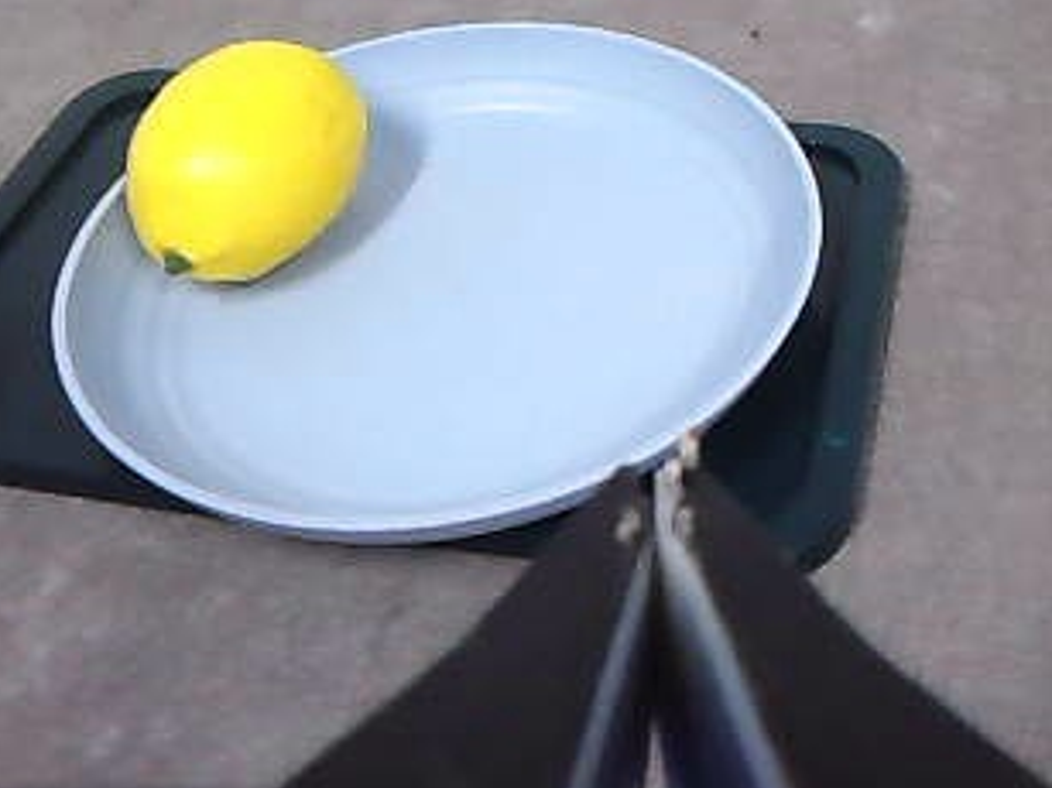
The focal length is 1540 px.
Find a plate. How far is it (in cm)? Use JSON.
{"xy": [573, 248], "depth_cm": 43.0}
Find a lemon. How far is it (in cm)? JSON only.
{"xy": [245, 152], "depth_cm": 40.1}
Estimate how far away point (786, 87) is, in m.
0.498
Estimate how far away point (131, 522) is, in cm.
38.1
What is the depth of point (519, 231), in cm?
43.8
